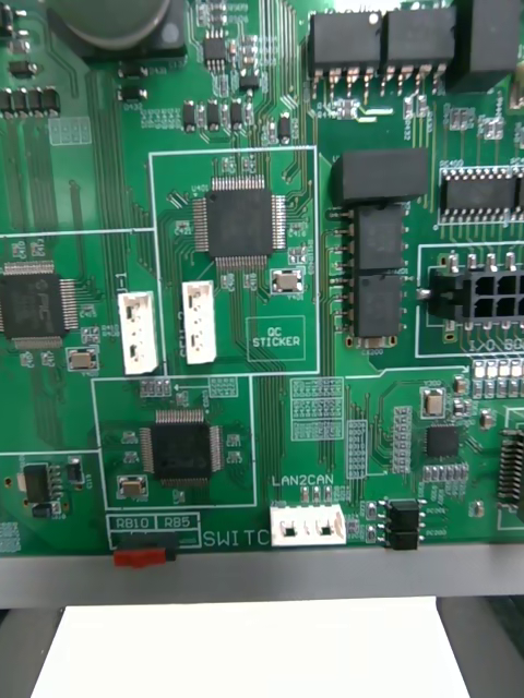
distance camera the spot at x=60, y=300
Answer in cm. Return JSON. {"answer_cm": 6.7}
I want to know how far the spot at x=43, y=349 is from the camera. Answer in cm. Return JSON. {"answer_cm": 6.9}
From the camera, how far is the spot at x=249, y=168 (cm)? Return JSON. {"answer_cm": 6.4}
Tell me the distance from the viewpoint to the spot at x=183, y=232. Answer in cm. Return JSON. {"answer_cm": 6.6}
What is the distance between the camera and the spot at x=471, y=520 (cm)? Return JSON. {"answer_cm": 7.5}
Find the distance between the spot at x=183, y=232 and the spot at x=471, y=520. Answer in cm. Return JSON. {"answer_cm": 6.9}
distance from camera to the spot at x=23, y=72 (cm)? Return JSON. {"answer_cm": 6.2}
